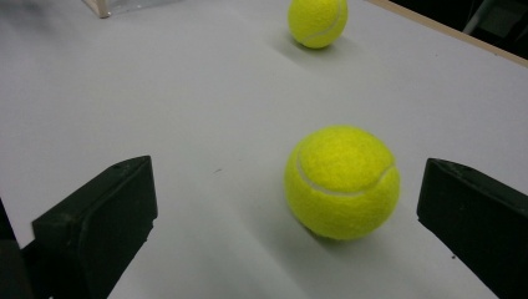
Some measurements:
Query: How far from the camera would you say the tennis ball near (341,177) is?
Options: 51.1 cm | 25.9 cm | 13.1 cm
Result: 13.1 cm
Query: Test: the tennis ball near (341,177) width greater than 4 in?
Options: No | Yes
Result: No
